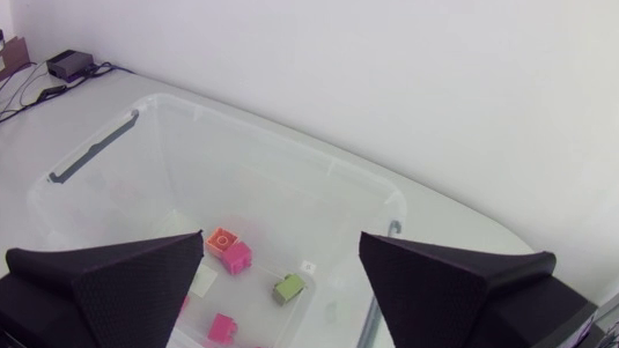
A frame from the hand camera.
[request] What's the depth of the olive-green brick in this frame? No need to be exact.
[reply] 28 cm.
[request] Give the pixel coordinates of the orange-red brick.
[reply] (x=228, y=245)
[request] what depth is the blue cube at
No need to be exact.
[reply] I can't tell, because I don't see any blue cube.
[request] How far into the scene is the point at (x=312, y=294), counting from the camera? No need to be exact.
[reply] 31 cm.
[request] Is a grey handle visible? (yes/no)
[reply] Yes.
